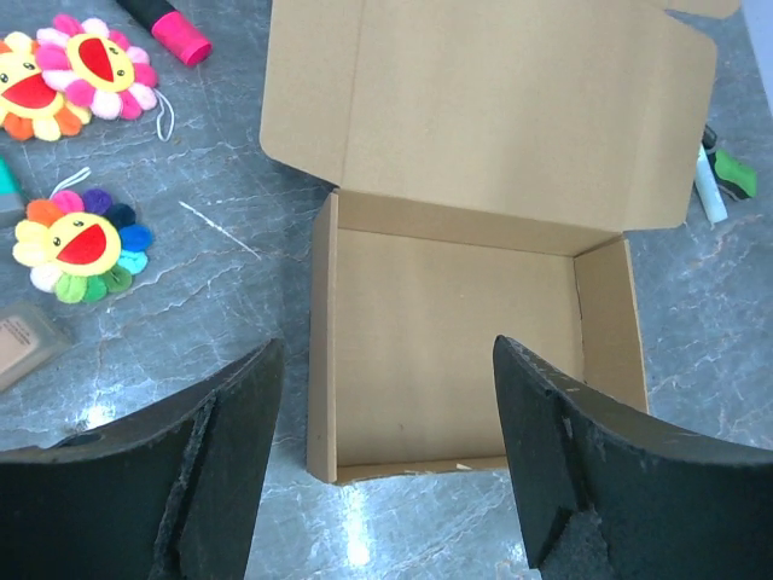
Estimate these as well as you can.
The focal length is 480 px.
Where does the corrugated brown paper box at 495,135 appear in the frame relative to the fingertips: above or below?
above

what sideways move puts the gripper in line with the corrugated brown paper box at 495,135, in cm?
7.6cm to the right

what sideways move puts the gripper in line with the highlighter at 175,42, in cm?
15.5cm to the left

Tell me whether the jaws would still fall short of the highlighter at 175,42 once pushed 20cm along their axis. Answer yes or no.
yes

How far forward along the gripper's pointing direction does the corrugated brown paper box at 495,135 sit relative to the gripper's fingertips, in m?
0.224m

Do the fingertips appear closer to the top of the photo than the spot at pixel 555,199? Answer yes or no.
no

